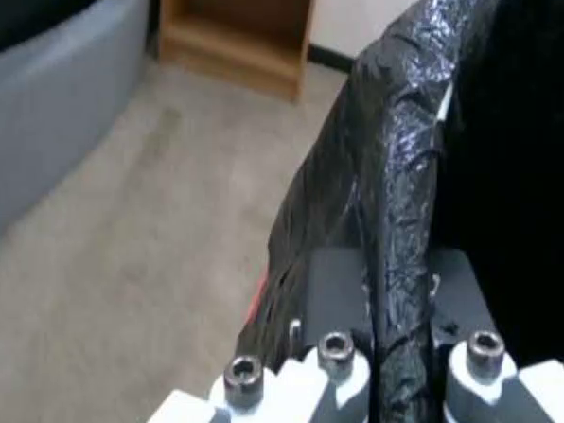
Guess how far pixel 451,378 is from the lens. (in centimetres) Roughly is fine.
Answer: 8 centimetres
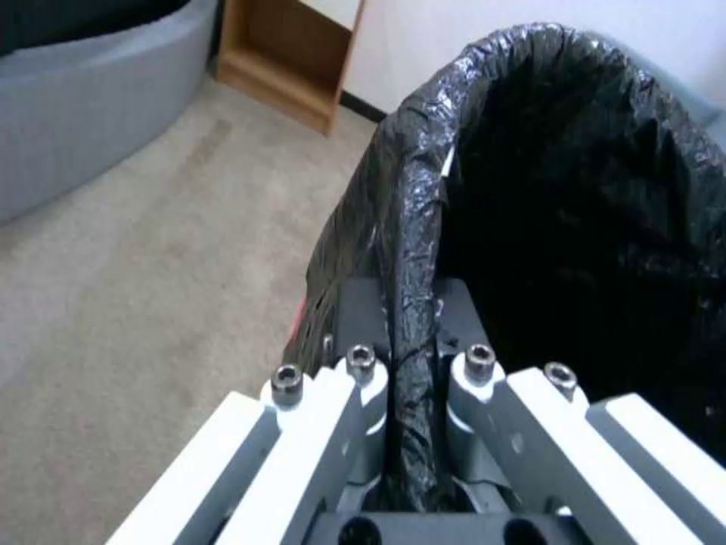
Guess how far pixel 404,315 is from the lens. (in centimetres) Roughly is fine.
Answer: 10 centimetres
